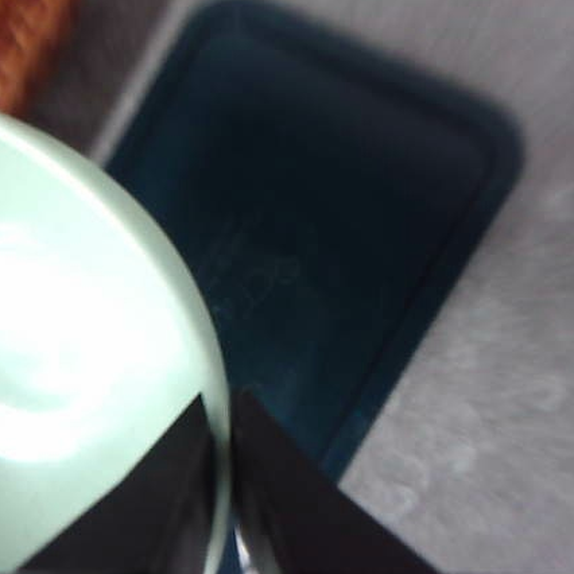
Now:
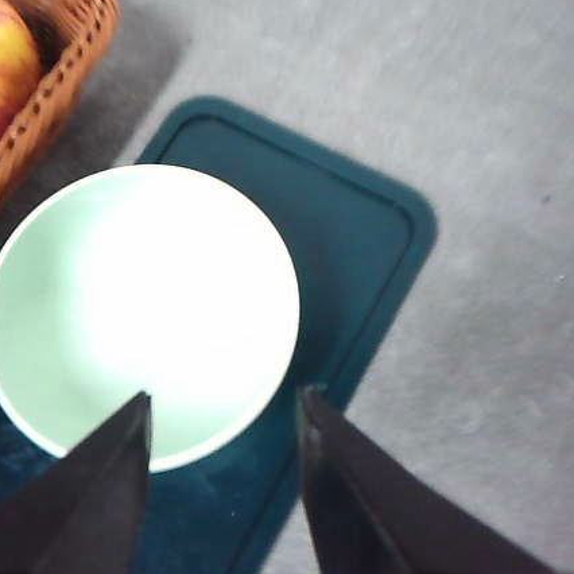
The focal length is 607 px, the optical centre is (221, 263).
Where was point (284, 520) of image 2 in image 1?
hidden
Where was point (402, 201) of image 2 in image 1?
[479, 122]
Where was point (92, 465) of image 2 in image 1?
on the gripper
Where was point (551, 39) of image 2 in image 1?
out of view
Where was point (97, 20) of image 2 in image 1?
out of view
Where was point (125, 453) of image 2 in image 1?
on the gripper
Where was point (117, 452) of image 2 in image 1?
on the gripper
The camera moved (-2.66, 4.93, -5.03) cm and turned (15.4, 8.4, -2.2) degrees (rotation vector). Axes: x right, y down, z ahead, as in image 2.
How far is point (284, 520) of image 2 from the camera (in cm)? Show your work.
In image 1: hidden, so can't triangulate
Depth by eye ≈ 27.7 cm
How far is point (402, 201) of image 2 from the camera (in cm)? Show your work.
In image 1: (479, 122)
Lens distortion: small
Corrected for the turn = (479, 122) rotated by (-15.4, -8.4, 2.2) degrees = (376, 298)
Shift in y = 298 − 201 = 97 px
Pixels from centre = 298 − 263 = 35 px
Depth = (focal length × move down − pixels from centre × move ahead) / shift = (607 × 4.93 − 35 × (-5.03)) / 97 = (2992.51 − (-176.05)) / 97 = 3168.56 / 97 = 32.7 cm
